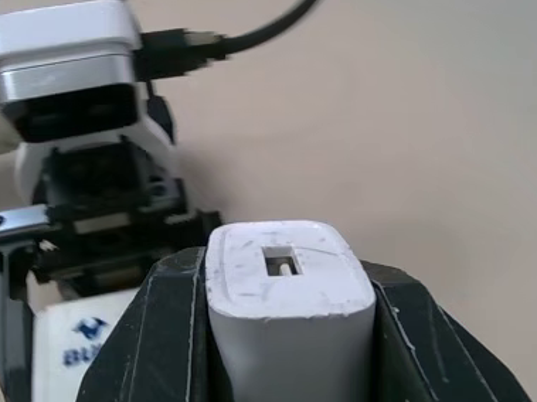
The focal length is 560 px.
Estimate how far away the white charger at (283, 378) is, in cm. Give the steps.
True size ≈ 1.8 cm
Opposite edges: (228, 378), (369, 378)
Size in the image = 369 − 228 = 141 px
Depth = focal length × true size / size in the image = 560 × 1.8 / 141 = 7.1 cm
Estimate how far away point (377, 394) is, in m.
0.072
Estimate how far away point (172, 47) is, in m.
0.190
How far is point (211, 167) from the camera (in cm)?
31.2
